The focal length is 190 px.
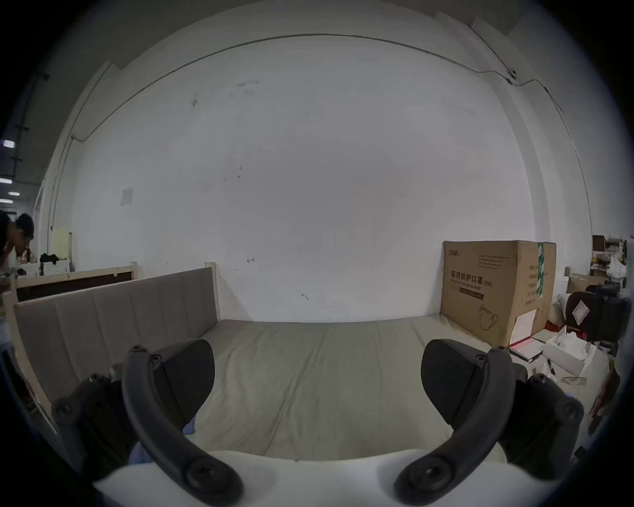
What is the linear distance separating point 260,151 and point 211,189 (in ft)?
1.38

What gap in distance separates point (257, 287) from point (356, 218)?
0.74m

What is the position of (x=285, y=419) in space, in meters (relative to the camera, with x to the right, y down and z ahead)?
(-0.085, 0.444, 0.373)

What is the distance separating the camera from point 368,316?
1109 mm

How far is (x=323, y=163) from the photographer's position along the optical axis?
1.08m

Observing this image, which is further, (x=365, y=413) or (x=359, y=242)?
(x=359, y=242)

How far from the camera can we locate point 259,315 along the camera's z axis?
3.675 ft

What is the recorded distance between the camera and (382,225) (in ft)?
3.58

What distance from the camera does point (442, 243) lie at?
108.5 cm

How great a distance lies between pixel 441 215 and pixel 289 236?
3.328ft

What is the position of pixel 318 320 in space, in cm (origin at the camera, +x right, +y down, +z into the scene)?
(0.9, 40.6, 111.4)

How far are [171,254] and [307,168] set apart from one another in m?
1.15

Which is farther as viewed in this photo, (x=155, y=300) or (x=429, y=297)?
(x=429, y=297)

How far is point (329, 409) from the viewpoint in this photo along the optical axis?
413 millimetres

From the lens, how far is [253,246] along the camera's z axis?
1.11 meters

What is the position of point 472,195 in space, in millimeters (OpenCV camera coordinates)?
(1144, -433, 1037)

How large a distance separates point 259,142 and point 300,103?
0.43 metres

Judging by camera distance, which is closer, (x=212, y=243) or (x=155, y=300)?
(x=155, y=300)

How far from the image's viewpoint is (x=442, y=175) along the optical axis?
1.05m

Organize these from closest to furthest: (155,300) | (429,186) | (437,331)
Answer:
(155,300), (437,331), (429,186)

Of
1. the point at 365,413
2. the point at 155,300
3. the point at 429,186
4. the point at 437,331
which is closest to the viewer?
the point at 365,413

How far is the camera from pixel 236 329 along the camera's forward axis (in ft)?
3.17

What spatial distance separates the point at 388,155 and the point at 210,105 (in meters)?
1.50
